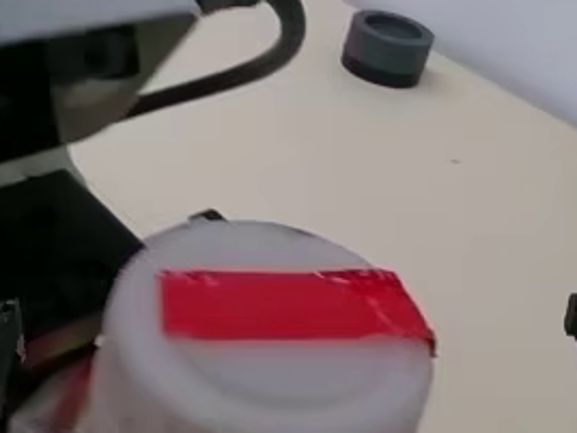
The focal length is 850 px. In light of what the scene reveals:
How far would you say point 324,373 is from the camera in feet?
0.303

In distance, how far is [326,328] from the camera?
0.096 metres

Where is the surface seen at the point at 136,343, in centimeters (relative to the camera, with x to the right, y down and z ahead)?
(-1.7, 1.4, 9.2)

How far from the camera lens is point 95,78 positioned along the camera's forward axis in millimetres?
129

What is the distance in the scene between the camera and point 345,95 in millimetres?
632

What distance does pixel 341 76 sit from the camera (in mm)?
663

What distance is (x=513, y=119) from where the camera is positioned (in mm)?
676

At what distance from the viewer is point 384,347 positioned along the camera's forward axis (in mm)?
97

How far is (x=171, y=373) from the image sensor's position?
8.9 cm

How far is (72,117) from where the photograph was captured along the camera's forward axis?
144mm
